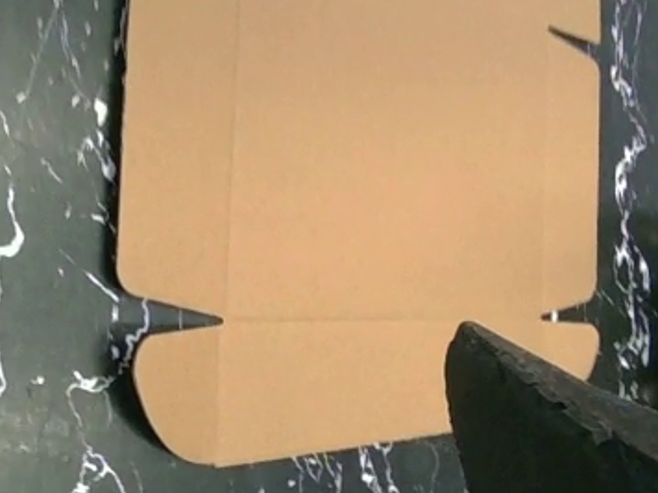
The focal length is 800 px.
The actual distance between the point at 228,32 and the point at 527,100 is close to 233mm.
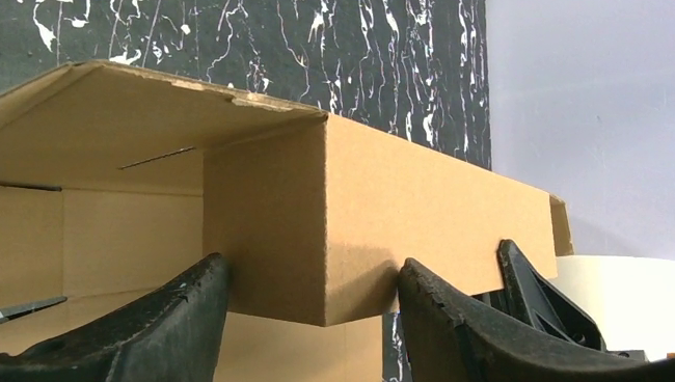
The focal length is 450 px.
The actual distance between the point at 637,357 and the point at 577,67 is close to 452mm.
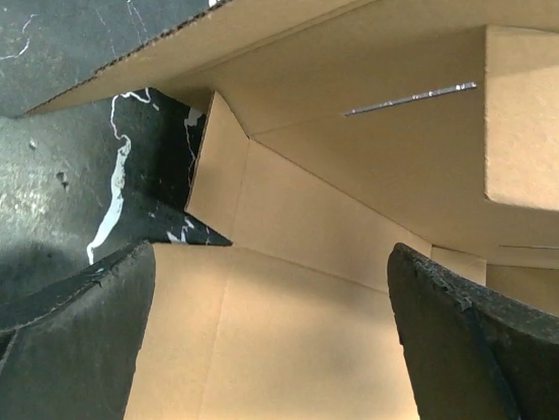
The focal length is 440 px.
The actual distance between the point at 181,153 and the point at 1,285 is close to 93mm.
